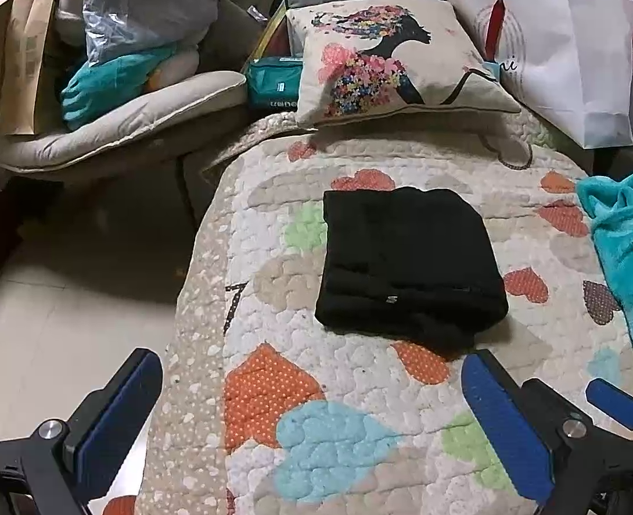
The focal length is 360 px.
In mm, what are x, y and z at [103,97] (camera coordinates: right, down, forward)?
(-388, -287, 518)

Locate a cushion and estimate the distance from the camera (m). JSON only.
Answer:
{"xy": [392, 58], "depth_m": 0.502}

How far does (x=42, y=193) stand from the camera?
3.055ft

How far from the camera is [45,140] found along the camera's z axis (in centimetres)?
52.7

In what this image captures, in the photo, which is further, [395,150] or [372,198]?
[395,150]

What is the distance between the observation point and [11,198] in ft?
2.675

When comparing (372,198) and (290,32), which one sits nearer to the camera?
(372,198)

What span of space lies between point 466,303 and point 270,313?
0.182 metres

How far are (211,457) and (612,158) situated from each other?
0.826 metres

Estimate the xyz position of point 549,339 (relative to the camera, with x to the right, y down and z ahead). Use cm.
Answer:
(25.2, 9.0, 32.1)

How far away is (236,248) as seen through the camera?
41.5 centimetres

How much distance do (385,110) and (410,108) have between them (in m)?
0.047

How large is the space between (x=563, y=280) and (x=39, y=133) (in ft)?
3.069

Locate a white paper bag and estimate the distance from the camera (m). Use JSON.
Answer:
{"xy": [572, 54], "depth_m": 0.463}

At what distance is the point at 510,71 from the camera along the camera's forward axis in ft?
1.971

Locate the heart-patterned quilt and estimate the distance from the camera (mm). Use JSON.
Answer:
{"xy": [342, 488], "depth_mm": 220}

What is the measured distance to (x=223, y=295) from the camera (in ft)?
1.204

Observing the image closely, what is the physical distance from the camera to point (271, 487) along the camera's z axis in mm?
221

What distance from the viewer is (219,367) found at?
1.006 ft

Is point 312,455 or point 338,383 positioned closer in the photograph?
point 312,455
